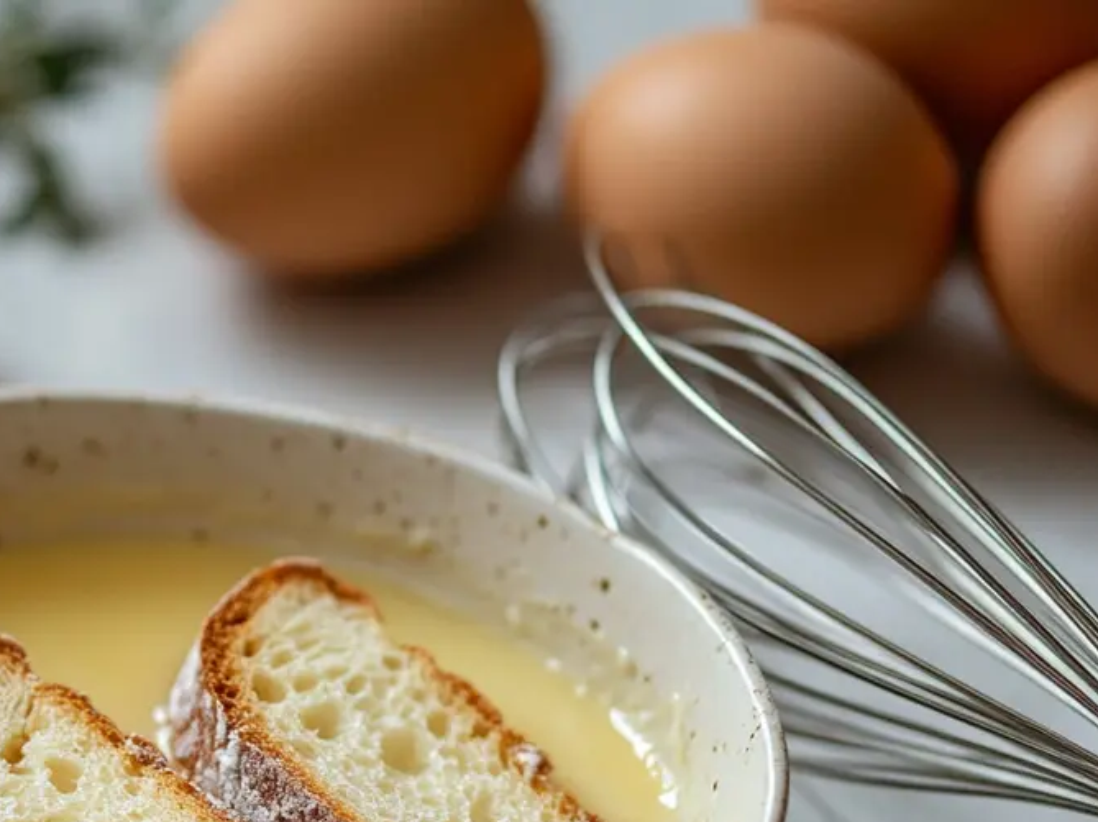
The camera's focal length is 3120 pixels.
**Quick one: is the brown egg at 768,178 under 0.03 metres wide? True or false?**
False

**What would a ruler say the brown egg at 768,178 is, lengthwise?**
Around 0.062 metres

